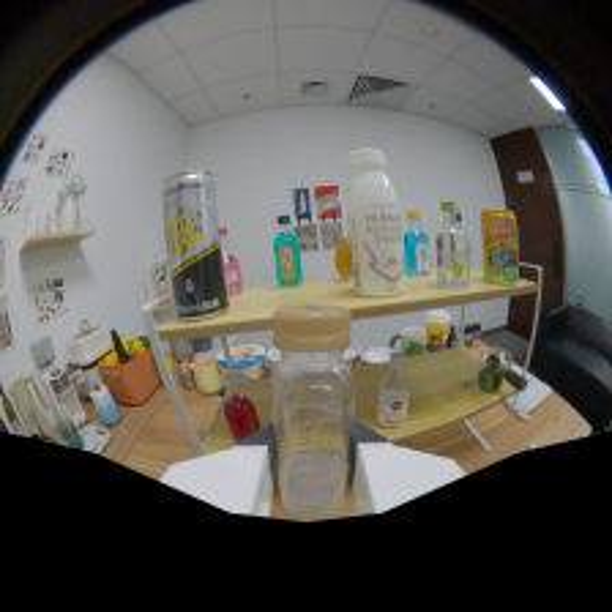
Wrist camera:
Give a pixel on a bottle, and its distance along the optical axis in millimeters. (312, 424), 94 millimetres
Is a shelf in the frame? Yes.
